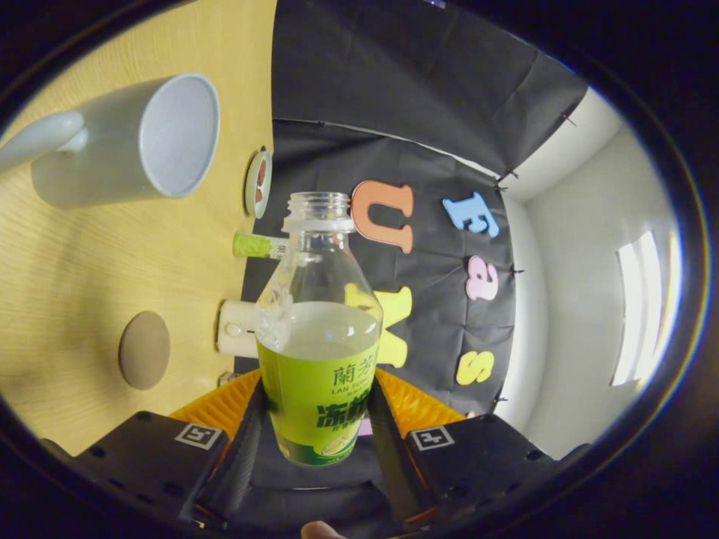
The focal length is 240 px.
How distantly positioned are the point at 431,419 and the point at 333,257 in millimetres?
95

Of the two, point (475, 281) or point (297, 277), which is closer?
point (297, 277)

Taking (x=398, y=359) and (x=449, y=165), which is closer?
(x=398, y=359)

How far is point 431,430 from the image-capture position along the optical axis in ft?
0.228

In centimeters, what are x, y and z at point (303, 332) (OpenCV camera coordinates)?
(-2.2, 2.9, 9.2)

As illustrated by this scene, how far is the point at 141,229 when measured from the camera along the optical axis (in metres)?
0.185

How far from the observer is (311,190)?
828 millimetres

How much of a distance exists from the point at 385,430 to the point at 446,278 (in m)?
0.972

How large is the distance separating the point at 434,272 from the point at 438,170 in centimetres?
60.6

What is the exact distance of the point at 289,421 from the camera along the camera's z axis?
0.099m

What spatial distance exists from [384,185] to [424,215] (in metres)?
0.225

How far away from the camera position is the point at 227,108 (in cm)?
30.7

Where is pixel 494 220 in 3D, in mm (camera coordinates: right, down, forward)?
(780, -316, 1187)

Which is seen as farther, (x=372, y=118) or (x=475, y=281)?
(x=475, y=281)

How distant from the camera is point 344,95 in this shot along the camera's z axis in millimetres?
708

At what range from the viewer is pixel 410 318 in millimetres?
897

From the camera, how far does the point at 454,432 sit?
0.066 metres
